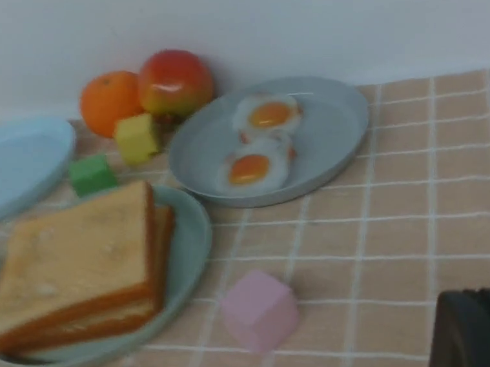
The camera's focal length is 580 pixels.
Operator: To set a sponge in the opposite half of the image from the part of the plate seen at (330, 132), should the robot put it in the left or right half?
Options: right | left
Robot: left
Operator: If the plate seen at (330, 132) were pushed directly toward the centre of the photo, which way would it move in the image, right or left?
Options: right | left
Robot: left
